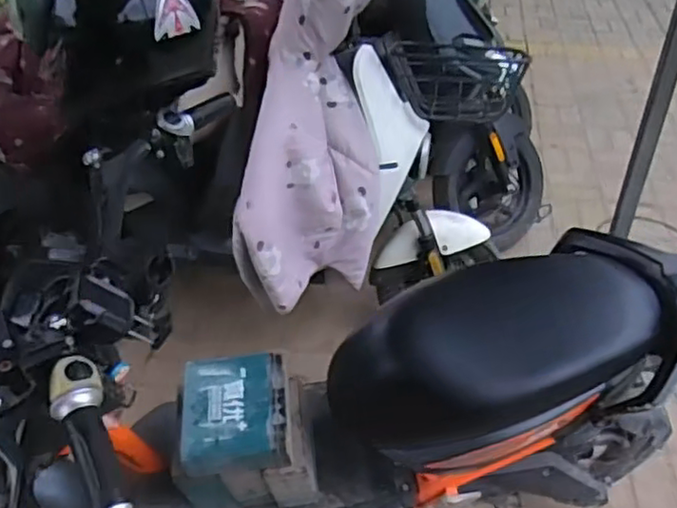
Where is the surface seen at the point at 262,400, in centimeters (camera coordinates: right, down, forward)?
(-12.1, 23.5, 103.6)

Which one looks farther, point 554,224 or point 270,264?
point 554,224

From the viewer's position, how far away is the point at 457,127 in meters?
1.868

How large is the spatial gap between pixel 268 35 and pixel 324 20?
10.32 inches

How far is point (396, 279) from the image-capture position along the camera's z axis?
5.547ft

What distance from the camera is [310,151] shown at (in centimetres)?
133.2

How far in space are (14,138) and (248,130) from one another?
1.796 feet

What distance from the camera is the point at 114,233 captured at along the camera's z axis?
0.872m

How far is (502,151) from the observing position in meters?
1.889

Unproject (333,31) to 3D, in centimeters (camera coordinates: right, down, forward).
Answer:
(-1.0, -43.4, 126.7)

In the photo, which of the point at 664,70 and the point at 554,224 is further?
the point at 554,224

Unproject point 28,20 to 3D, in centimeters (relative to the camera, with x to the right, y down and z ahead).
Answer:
(-36.3, -27.3, 75.9)

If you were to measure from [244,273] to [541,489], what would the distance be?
73.3 cm

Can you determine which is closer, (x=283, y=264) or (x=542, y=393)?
(x=542, y=393)

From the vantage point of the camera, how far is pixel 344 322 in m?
1.750

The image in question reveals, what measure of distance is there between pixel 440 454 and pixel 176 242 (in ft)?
3.157

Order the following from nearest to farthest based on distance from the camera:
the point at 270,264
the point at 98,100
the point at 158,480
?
1. the point at 98,100
2. the point at 158,480
3. the point at 270,264

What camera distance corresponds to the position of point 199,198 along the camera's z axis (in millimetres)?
1468

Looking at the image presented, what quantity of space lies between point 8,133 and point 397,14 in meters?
1.019

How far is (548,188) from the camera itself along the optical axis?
2.196 metres

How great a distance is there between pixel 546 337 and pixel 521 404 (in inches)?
4.51

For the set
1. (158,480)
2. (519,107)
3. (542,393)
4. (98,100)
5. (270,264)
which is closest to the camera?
(98,100)

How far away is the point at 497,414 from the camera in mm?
1016
